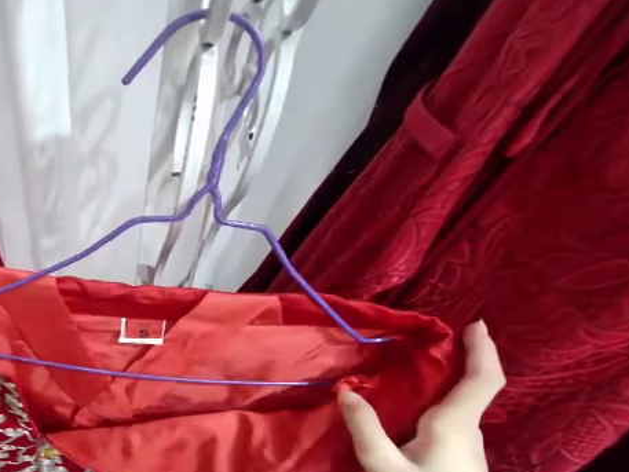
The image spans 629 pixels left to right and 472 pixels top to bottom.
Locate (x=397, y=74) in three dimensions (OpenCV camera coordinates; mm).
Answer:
(58, -185, 534)

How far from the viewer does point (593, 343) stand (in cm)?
31.2

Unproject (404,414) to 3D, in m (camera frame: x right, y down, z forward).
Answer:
(0.056, 0.138, 0.283)

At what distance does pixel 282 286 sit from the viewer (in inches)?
21.85

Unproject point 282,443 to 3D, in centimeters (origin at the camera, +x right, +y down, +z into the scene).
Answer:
(-0.9, 19.0, 29.9)

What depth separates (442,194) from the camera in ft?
1.134

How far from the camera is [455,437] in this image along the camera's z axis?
0.259 metres

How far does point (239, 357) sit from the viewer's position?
1.017 feet

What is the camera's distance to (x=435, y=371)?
0.297 meters

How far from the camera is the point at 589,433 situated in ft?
1.055

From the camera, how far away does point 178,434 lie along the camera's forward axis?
0.974ft

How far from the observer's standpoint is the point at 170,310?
26.4 cm
